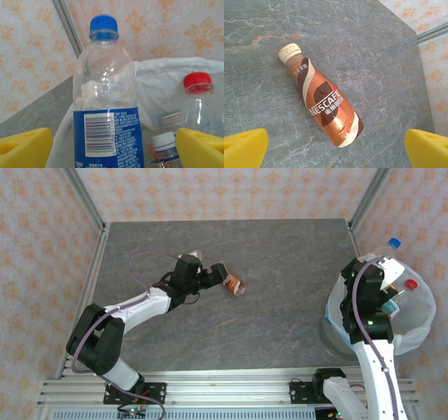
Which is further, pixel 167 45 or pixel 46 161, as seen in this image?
pixel 167 45

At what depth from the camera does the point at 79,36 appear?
56.9 centimetres

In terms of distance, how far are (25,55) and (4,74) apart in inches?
3.79

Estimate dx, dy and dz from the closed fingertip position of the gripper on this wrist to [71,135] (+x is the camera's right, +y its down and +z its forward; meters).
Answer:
(-0.043, 0.019, 0.045)

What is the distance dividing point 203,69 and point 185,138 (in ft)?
0.413

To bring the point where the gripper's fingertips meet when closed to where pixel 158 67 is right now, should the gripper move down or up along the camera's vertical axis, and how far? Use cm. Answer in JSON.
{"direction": "up", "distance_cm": 5.6}

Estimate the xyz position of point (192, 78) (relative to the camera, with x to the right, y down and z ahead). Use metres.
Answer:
(0.102, -0.006, 0.176)

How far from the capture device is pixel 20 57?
0.497 metres

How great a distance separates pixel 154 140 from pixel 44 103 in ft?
1.723

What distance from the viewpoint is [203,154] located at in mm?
67

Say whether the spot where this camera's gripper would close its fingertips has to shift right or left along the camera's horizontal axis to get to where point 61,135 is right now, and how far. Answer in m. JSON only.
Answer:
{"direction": "left", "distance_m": 0.051}

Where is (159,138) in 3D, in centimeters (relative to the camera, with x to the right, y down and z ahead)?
(6.1, 7.5, 18.2)

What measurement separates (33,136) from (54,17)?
551 mm

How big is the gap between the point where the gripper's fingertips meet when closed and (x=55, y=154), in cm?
6.9

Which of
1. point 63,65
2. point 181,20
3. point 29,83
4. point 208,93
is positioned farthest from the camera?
point 63,65

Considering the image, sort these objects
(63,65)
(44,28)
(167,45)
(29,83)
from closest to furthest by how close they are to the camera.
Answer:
1. (167,45)
2. (44,28)
3. (29,83)
4. (63,65)

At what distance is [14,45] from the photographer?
46.9 cm

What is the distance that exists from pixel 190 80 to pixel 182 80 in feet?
0.044

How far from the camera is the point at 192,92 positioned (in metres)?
0.177

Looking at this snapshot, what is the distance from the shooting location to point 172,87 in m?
0.202

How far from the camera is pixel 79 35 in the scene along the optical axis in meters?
0.558

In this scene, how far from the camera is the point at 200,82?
167 millimetres

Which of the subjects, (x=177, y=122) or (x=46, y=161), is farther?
(x=177, y=122)

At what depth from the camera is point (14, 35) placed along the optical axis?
1.504ft

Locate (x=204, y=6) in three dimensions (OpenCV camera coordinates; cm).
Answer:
(13.0, -10.9, 19.3)

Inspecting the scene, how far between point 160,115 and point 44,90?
54.3 cm

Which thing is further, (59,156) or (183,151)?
(59,156)
